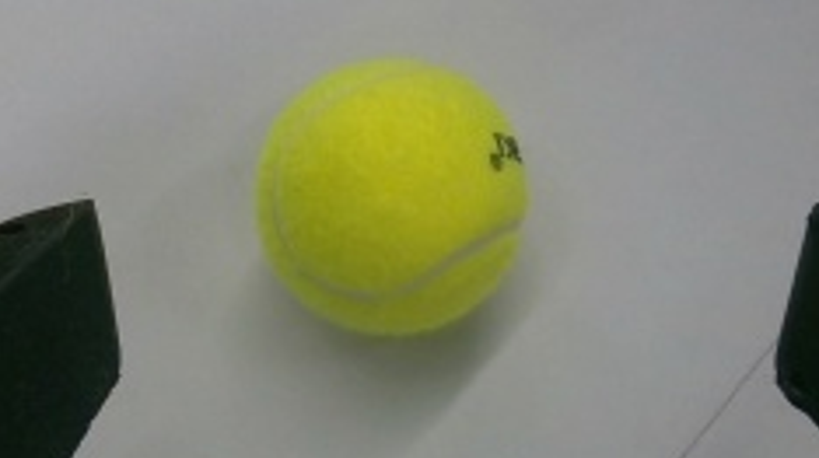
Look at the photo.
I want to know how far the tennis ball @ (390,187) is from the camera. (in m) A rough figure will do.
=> 0.16 m
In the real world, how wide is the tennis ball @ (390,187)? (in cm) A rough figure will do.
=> 6 cm
